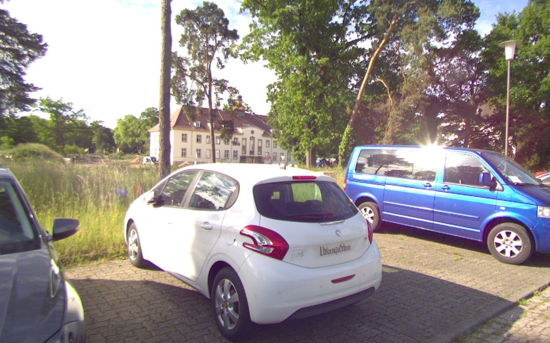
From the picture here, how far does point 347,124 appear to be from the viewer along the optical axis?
37.1 m

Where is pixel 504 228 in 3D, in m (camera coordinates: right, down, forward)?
(3.90, 0.94, 6.36)

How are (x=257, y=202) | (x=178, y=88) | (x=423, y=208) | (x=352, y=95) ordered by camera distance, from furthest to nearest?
(x=178, y=88), (x=352, y=95), (x=423, y=208), (x=257, y=202)

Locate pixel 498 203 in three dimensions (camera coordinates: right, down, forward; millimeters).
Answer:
(3842, 529, 6408)

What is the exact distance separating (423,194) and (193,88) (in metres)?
46.2

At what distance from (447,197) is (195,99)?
156ft

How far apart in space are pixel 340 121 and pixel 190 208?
3633cm

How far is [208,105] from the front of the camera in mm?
49427

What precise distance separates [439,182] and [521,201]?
1463 mm

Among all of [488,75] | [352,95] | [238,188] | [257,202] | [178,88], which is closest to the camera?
[257,202]

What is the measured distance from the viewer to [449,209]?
7078 millimetres

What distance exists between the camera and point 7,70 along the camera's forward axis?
40364mm

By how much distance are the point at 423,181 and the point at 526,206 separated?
1.87 meters

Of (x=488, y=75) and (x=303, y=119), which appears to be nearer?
(x=303, y=119)

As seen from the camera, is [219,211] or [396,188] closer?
[219,211]

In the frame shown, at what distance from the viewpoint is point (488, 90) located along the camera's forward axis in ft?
149

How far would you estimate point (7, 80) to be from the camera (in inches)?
1492

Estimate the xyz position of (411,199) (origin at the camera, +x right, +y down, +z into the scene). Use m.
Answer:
(2.79, 0.55, 7.71)

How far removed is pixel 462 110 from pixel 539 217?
145 feet

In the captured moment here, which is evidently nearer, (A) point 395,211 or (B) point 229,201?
(B) point 229,201

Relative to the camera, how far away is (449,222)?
23.3ft

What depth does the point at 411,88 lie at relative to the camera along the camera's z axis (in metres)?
35.3

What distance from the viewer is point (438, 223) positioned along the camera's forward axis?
23.8ft
